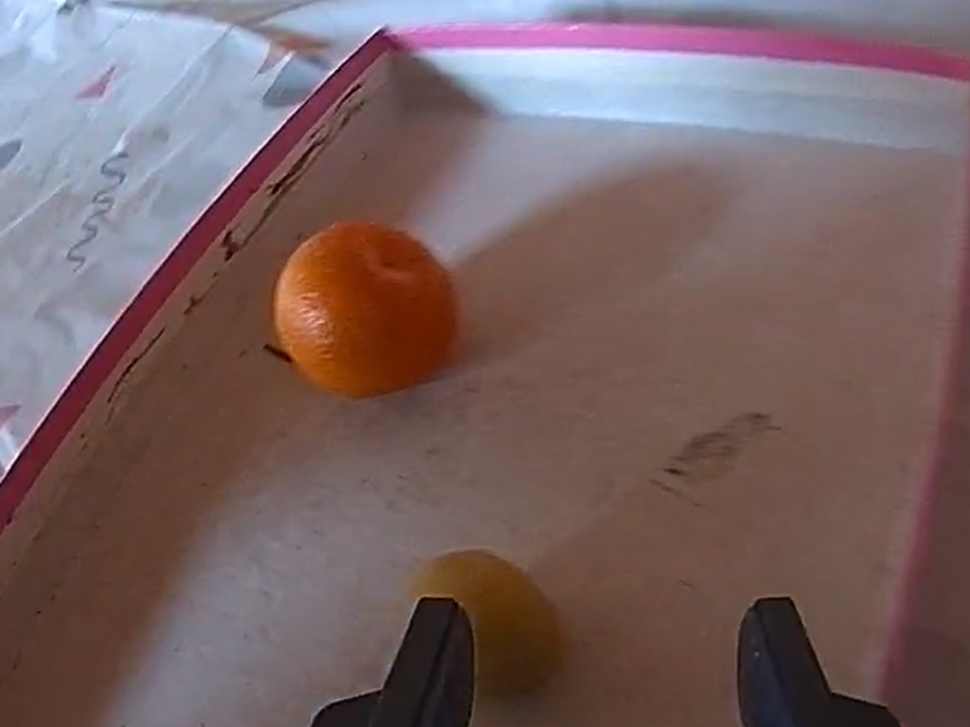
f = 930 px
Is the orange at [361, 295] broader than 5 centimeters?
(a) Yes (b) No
b
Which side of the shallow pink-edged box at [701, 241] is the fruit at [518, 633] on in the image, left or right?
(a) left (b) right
a
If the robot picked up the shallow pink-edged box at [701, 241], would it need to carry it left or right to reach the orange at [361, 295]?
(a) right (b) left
b
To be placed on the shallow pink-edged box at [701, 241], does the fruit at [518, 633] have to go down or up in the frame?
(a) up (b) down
a
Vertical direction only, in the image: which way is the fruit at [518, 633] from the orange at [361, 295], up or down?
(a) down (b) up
a
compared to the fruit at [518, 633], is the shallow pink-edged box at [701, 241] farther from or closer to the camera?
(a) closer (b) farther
b
